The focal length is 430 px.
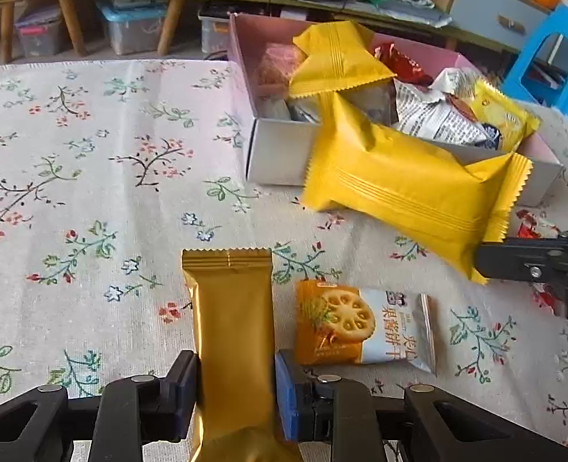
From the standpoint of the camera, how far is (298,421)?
0.096m

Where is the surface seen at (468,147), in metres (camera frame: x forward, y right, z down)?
(0.257, 0.121, -0.055)

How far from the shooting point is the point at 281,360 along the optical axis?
0.129 m

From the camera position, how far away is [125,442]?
0.068 metres

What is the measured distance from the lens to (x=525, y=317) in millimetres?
228

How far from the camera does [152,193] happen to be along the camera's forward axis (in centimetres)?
24.3

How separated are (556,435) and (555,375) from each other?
0.038m

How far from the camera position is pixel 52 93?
299 millimetres

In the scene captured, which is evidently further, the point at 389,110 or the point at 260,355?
the point at 389,110

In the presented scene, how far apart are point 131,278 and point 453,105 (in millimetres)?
220

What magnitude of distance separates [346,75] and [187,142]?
0.390 feet

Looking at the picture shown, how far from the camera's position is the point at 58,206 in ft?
0.729

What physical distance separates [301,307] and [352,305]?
0.96 inches

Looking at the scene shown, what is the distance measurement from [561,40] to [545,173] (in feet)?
4.246

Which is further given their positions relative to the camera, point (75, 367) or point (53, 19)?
point (53, 19)

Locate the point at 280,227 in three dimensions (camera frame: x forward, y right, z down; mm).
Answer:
(244, -2, -2)

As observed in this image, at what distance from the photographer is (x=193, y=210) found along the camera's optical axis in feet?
0.787

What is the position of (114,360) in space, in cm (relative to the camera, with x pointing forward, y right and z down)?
(16.9, -7.3, 5.6)

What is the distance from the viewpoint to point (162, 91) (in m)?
0.322

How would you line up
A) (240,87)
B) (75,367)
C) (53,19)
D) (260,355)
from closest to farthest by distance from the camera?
(260,355), (75,367), (240,87), (53,19)

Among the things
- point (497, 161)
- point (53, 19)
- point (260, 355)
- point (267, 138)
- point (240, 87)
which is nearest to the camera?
point (260, 355)

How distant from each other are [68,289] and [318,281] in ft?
0.403

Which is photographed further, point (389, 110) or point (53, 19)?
point (53, 19)
